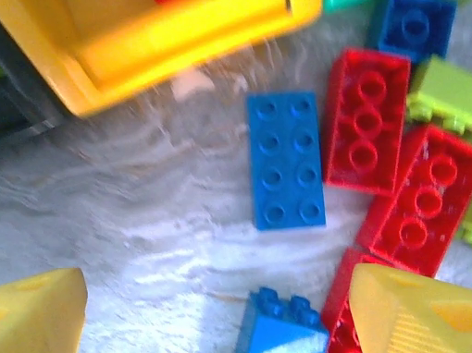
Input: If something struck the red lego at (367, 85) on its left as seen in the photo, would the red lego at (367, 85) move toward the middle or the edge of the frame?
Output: the edge
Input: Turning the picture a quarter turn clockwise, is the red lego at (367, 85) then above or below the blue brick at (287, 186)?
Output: below
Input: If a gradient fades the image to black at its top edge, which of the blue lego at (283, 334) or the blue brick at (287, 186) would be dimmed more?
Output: the blue brick
